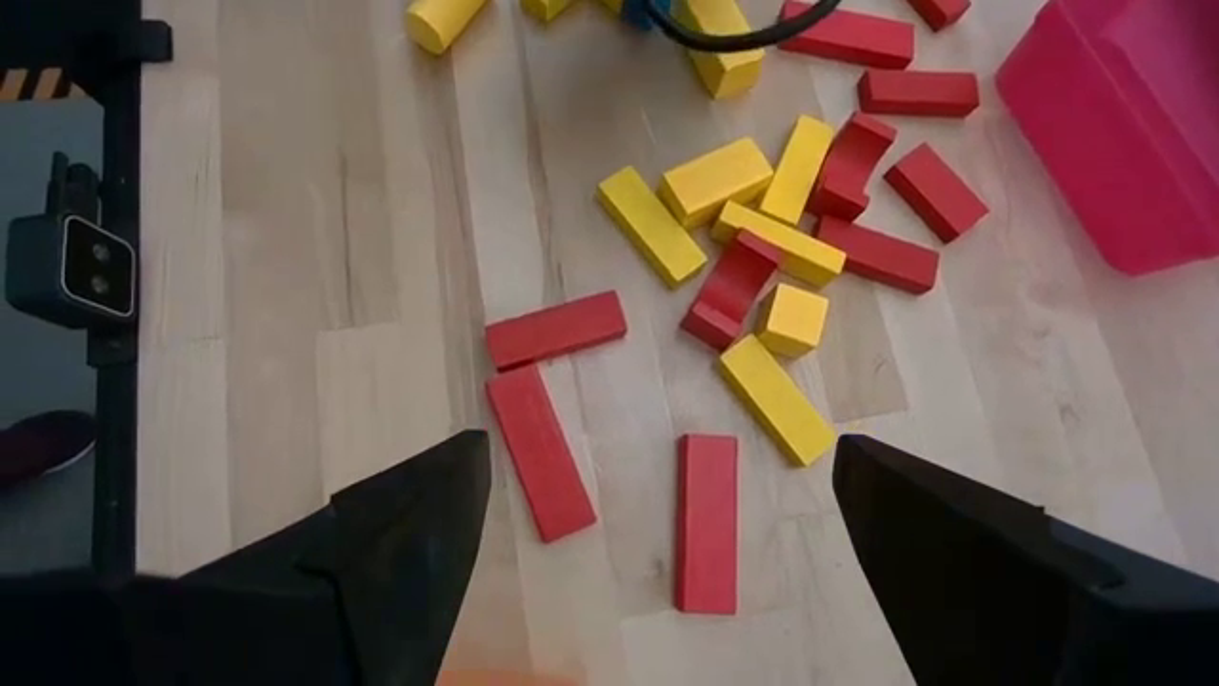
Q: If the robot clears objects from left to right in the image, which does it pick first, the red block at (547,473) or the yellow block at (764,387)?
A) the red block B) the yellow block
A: A)
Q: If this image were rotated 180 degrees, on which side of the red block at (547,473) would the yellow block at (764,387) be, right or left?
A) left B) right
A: A)
